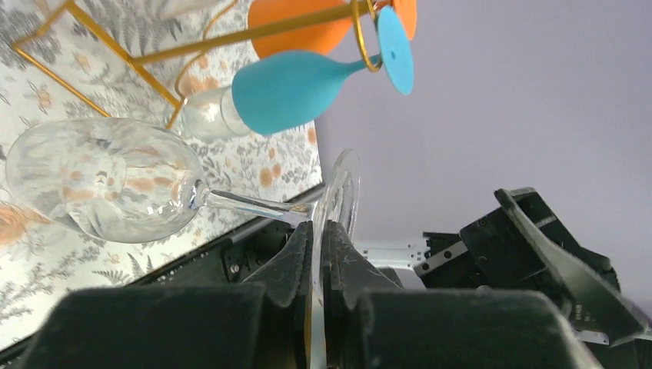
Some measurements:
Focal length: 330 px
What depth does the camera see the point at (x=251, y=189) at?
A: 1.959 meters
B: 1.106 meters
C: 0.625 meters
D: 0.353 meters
C
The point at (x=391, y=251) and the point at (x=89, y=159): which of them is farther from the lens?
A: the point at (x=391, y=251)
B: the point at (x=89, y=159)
A
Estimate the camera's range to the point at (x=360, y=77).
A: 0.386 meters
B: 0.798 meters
B
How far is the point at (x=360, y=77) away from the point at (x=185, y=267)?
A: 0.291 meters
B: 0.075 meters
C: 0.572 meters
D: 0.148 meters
C
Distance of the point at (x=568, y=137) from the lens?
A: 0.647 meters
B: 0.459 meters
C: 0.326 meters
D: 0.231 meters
A
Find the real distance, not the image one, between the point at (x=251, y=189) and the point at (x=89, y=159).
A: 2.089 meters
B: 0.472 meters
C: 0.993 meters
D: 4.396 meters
B
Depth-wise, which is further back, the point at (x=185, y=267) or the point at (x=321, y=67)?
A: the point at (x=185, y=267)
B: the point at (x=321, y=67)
A
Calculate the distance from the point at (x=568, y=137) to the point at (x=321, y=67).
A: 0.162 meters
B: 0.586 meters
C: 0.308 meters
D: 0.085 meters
B
